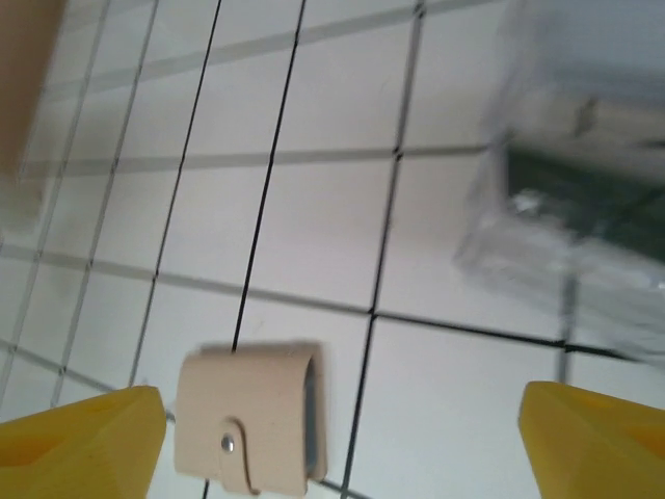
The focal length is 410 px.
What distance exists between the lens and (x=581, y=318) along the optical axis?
189 mm

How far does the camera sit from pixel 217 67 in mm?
357

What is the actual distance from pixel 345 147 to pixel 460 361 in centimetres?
15.2

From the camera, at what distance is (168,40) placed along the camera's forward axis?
40.3 cm

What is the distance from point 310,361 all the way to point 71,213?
0.331 m

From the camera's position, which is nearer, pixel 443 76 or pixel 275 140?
pixel 443 76

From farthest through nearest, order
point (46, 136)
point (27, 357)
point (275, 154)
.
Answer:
point (46, 136), point (27, 357), point (275, 154)

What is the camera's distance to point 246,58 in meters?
0.340

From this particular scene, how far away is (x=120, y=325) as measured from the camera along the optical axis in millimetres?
351

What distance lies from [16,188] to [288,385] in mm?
401

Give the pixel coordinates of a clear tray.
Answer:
(582,229)

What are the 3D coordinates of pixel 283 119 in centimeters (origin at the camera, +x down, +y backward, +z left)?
(-10.1, -30.6, 3.7)

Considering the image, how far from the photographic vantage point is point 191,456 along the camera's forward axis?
0.926ft

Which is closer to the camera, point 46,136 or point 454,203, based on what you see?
point 454,203

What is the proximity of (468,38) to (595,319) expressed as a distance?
0.574 ft

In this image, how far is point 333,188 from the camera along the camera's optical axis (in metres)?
0.272

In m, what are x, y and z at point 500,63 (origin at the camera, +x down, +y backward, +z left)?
(-0.109, -0.233, -0.096)

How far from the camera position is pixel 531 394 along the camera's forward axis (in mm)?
87
